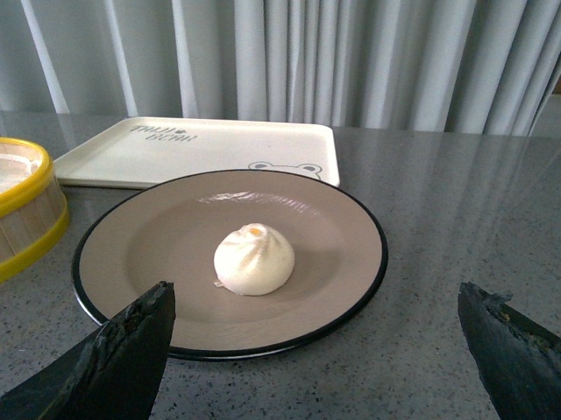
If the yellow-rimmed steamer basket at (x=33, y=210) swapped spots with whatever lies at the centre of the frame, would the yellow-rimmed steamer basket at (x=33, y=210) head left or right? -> right
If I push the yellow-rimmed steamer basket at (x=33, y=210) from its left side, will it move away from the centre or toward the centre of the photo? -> toward the centre
